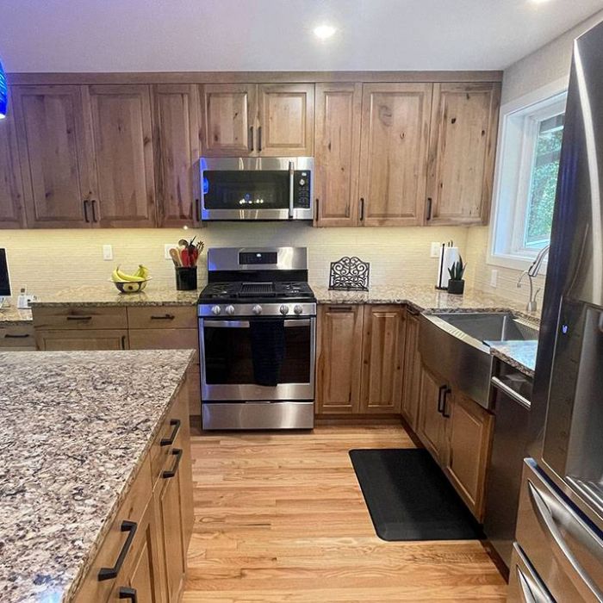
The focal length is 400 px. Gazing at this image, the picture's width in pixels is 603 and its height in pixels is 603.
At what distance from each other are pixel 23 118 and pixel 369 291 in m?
2.60

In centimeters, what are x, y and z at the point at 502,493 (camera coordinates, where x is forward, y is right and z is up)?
(161, 80, -76)

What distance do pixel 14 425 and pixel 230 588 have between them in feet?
3.64

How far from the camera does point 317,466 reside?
2.40m

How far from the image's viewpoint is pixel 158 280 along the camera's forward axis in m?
3.17

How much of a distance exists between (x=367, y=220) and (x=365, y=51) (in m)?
1.03

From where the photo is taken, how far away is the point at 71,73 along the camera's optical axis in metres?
2.63

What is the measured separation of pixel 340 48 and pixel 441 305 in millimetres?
1601

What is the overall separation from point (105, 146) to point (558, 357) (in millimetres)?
2859

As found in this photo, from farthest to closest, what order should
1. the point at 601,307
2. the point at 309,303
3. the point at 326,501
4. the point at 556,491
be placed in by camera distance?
the point at 309,303 → the point at 326,501 → the point at 556,491 → the point at 601,307

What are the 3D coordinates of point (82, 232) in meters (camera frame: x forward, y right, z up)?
(3.08, -1.67, 0.53)

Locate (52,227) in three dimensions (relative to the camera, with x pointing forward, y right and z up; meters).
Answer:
(2.82, -1.73, 0.51)

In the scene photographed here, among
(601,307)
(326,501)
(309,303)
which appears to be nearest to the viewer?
(601,307)

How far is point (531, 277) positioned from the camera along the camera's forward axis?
81.3 inches

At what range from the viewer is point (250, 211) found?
8.89 ft

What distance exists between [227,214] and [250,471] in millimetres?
1627

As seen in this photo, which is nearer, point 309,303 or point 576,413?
point 576,413

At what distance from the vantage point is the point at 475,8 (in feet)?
6.08

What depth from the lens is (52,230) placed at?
304cm

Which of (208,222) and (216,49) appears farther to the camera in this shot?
(208,222)

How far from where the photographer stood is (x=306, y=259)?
10.1 ft

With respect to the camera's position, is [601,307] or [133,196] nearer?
[601,307]

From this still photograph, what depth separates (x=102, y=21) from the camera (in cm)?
195
